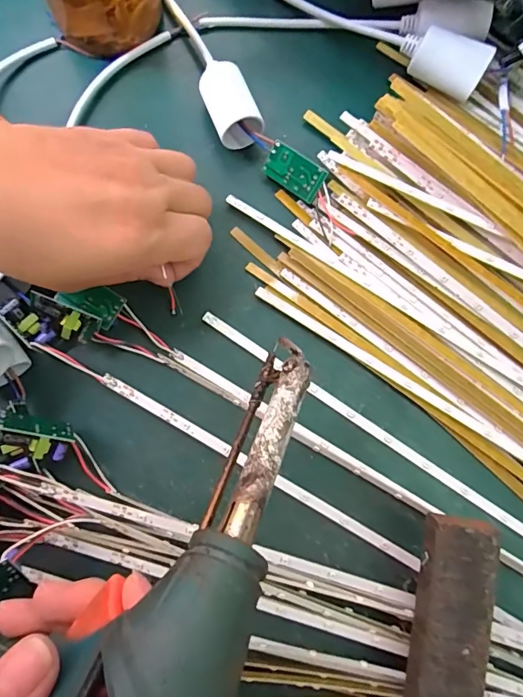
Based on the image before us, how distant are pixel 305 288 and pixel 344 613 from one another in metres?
0.176

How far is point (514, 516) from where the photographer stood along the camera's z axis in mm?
257

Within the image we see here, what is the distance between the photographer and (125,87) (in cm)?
27.9

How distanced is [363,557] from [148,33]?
1.152ft

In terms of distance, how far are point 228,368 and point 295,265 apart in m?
0.075

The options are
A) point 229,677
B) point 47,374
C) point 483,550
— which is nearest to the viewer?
point 229,677

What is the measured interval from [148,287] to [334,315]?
111 millimetres

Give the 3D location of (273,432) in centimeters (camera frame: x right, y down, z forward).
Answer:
(0.4, 3.3, 17.3)

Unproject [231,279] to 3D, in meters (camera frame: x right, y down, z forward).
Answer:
(-0.019, -0.043, 0.264)

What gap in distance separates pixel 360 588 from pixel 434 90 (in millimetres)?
303

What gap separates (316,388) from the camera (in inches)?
10.15

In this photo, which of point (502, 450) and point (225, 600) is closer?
point (225, 600)

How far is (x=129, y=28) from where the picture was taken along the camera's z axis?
0.875 ft

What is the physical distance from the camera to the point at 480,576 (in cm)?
21.0

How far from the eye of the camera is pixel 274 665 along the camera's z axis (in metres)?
0.226

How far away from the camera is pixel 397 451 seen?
256 mm

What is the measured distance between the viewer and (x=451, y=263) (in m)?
0.260

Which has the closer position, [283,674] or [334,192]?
[283,674]

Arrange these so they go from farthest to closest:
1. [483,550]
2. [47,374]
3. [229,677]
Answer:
[47,374], [483,550], [229,677]

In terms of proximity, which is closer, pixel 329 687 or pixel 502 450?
pixel 329 687

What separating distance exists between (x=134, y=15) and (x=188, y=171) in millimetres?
130

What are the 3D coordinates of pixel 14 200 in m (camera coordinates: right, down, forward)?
(-0.098, -0.059, 0.165)

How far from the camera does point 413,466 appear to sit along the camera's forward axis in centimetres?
25.6
